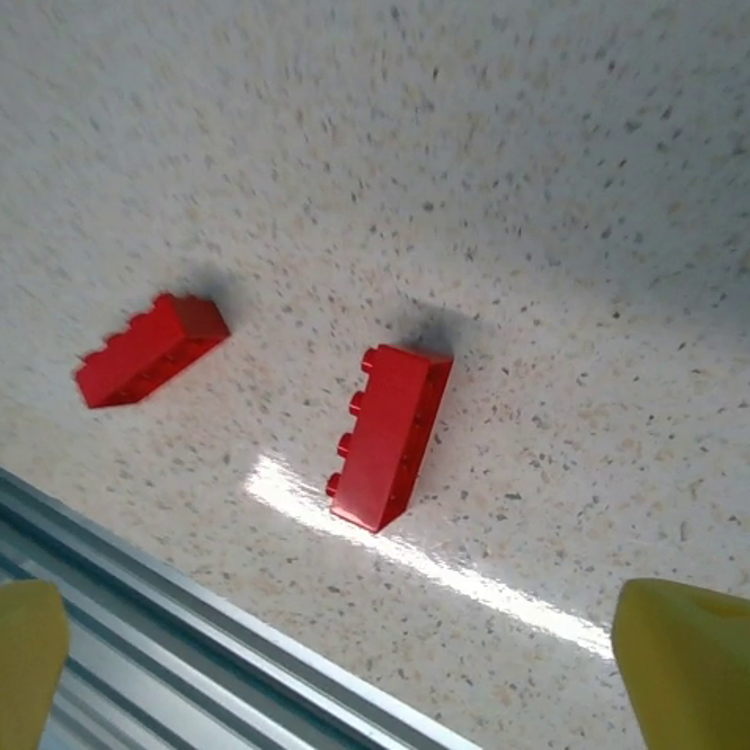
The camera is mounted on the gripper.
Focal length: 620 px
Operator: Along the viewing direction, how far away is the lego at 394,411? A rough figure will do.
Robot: Roughly 8 in.
